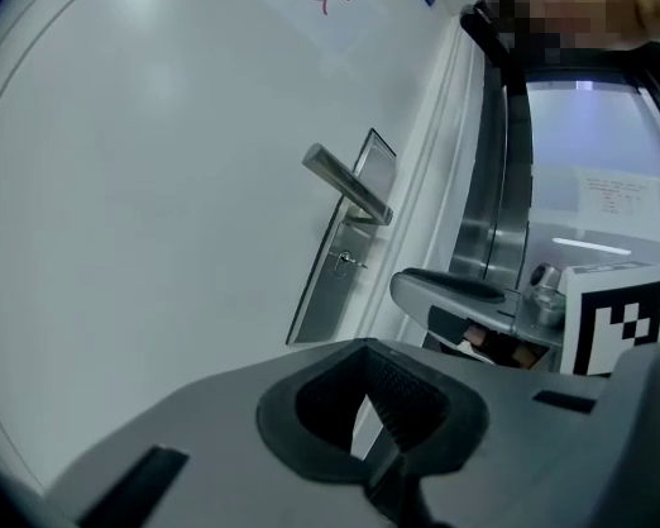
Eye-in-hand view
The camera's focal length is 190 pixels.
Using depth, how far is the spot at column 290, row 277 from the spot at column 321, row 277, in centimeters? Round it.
4

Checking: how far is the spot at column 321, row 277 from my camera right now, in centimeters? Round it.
25

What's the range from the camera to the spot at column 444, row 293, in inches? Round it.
5

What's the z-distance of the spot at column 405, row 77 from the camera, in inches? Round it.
10

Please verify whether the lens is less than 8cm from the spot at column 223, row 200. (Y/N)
N.

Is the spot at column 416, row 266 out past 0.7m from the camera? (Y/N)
N.

